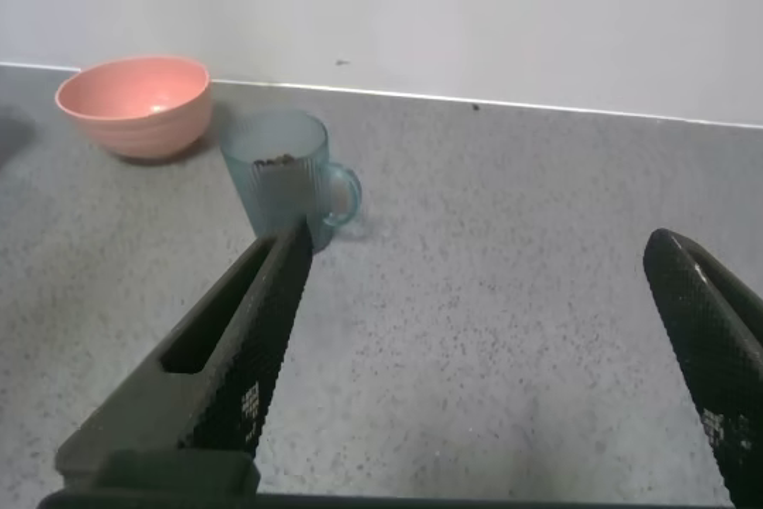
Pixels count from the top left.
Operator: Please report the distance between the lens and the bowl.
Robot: 54.0 cm.
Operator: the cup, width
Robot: 8.4 cm.
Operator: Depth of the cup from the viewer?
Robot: 35.0 cm.
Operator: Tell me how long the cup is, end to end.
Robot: 13.0 cm.
